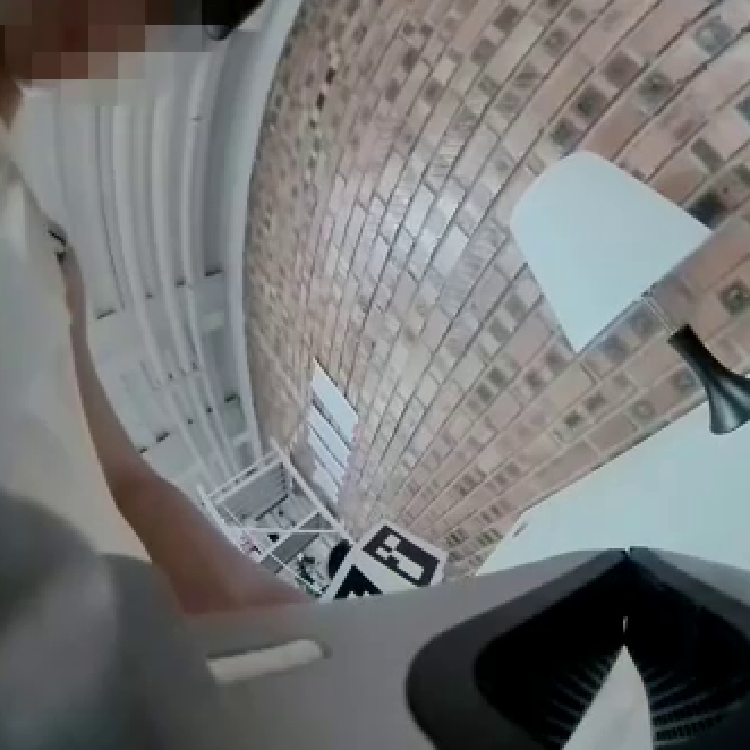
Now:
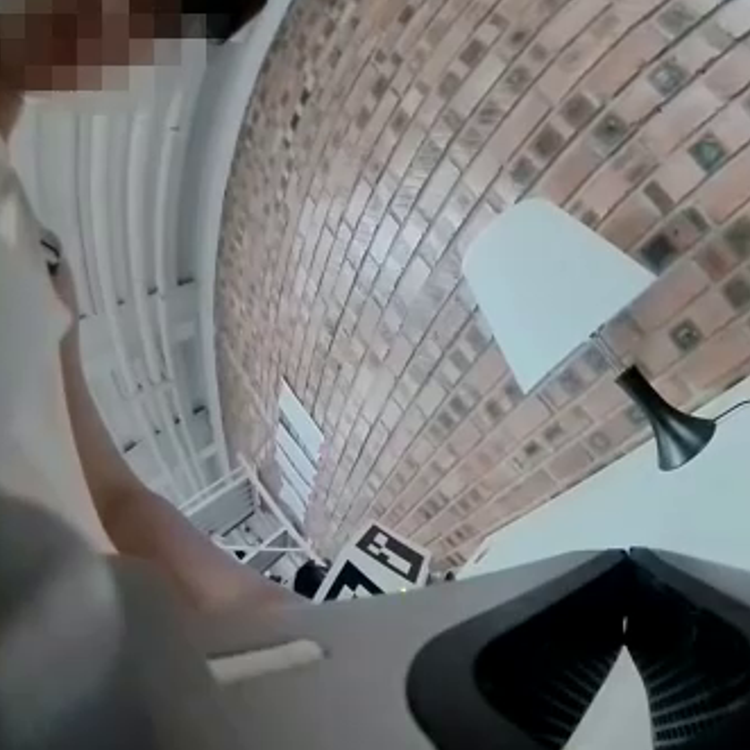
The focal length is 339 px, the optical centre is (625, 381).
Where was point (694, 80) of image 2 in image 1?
[739, 38]
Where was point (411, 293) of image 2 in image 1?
[448, 264]
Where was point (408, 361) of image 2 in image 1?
[445, 334]
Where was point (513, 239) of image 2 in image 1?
[565, 190]
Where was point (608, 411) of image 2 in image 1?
[653, 378]
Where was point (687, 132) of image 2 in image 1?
[735, 89]
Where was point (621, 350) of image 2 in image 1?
[672, 310]
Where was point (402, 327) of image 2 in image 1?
[438, 300]
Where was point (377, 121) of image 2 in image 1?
[408, 92]
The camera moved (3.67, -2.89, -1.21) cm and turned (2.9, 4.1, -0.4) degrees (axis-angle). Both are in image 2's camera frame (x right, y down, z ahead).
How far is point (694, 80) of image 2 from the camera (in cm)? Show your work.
Match in image 1: (739, 38)
Lens distortion: too large to triangulate
Depth by eye ≈ 36.8 cm
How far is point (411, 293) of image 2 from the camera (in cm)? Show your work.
Match in image 1: (448, 264)
Lens distortion: too large to triangulate
Depth by eye ≈ 62.4 cm
